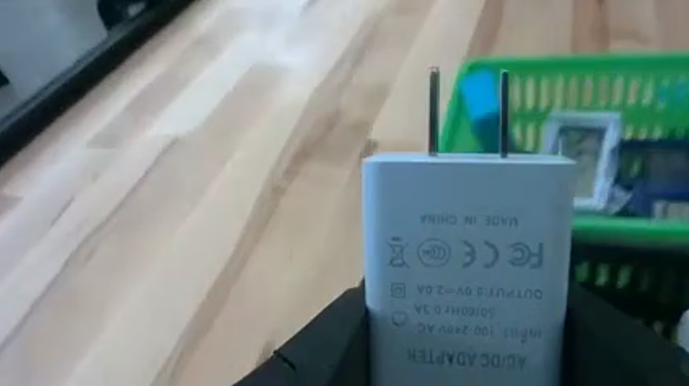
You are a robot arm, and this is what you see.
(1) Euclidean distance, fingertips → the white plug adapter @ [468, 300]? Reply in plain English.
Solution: Distance from the claw tips to the white plug adapter @ [468, 300] is estimated at 1.9 cm.
